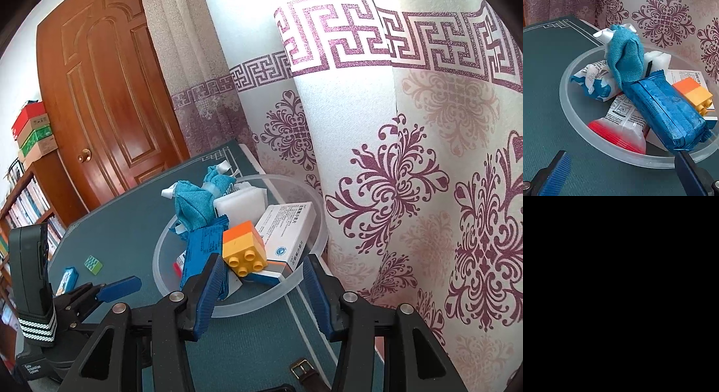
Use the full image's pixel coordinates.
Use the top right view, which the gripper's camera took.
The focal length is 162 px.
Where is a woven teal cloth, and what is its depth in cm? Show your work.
Position in the image: (626, 57)
Opposite edges: (606, 58), (643, 56)
Apparent span = √((643 − 606)² + (58 − 56)²) = 37 px
Real span ≈ 3.9 cm
Distance from the camera = focal length × real span ÷ apparent span = 162 × 3.9 ÷ 37 = 17.1 cm
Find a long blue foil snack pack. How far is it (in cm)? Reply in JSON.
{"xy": [664, 113], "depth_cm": 14.5}
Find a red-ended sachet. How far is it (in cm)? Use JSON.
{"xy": [620, 130], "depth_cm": 16.0}
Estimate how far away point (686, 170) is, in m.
0.085
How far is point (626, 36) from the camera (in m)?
0.151
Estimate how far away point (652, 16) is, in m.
0.302
